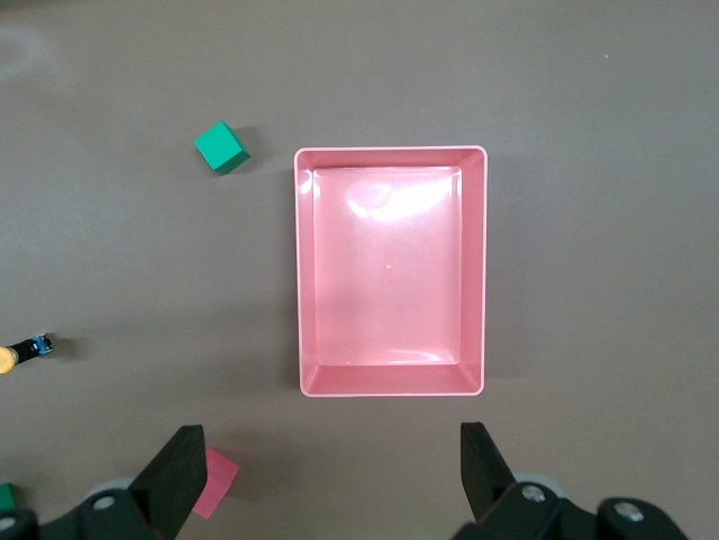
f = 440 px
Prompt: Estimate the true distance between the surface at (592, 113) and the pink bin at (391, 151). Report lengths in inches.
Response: 12.2 inches.

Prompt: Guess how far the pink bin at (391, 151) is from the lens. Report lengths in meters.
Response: 0.556 meters.

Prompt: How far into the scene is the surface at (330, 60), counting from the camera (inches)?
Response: 24.4 inches.

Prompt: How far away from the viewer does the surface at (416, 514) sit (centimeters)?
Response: 69.2 centimeters.

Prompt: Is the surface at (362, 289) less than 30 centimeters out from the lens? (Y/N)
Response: N.

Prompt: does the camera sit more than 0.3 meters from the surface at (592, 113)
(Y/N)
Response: Y.

